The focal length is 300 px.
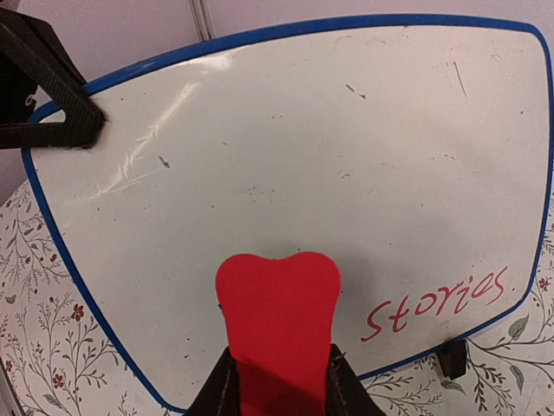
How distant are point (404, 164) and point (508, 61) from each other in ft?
0.288

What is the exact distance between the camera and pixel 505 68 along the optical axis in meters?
0.111

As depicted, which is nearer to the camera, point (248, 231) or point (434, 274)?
point (248, 231)

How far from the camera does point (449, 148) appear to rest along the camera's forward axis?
12.5 centimetres

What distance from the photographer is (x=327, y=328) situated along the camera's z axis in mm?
81

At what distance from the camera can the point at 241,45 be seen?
101mm

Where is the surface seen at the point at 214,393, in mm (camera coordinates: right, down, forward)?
(-17, 49, 66)

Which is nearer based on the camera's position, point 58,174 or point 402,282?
point 58,174

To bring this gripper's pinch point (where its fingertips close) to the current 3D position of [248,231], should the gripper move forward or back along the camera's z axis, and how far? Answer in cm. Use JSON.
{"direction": "forward", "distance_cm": 3.4}

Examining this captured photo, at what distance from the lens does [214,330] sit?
14.4 cm

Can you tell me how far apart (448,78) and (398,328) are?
143 mm

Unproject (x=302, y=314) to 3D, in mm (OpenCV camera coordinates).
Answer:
(7, 31, 82)

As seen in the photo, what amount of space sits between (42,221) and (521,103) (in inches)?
20.92

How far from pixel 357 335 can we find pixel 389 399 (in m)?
0.077

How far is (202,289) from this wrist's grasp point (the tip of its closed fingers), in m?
0.058

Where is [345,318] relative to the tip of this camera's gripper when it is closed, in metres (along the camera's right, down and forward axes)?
(0.035, 0.009, 0.058)

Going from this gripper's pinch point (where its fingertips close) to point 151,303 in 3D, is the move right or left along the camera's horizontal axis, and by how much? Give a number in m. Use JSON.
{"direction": "left", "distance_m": 0.066}

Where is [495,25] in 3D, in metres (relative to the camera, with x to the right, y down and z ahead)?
(0.113, -0.094, 0.104)

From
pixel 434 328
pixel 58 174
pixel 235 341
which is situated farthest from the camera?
pixel 434 328

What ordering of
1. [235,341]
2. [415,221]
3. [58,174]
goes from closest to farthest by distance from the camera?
[235,341], [58,174], [415,221]

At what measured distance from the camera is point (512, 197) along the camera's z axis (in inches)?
5.58

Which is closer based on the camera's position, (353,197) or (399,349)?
(353,197)

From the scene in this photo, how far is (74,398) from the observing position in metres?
0.187

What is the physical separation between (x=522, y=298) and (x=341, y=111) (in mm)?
223

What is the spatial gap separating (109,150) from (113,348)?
0.206m

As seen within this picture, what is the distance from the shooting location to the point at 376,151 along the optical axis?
0.122 metres

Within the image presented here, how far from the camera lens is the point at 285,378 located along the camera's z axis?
0.255 feet
